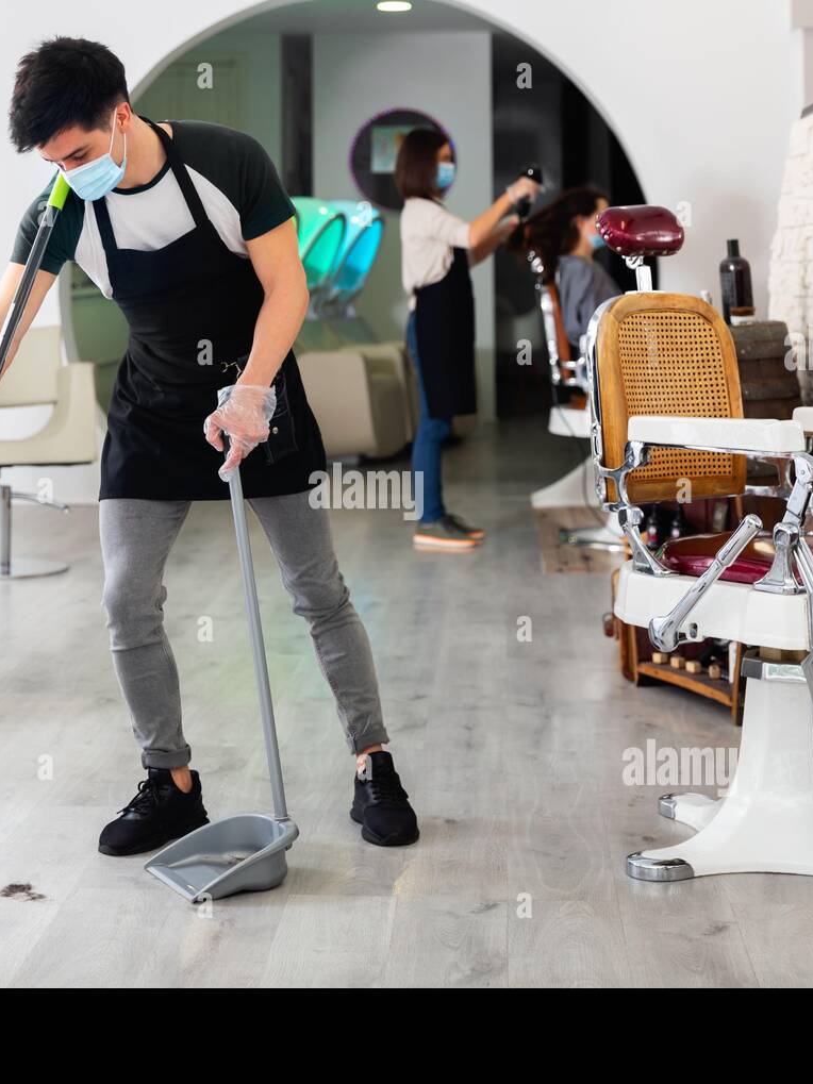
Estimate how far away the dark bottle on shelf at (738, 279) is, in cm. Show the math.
Edge pixels: (733, 238), (738, 317)
Physical span ≈ 25.3 cm
Apparent span = √((738 - 733)² + (317 - 238)²) = 79 px
Focal length ≈ 1580 px
Depth = focal length · physical span / apparent span = 1580 · 25.3 / 79 = 506.0 cm
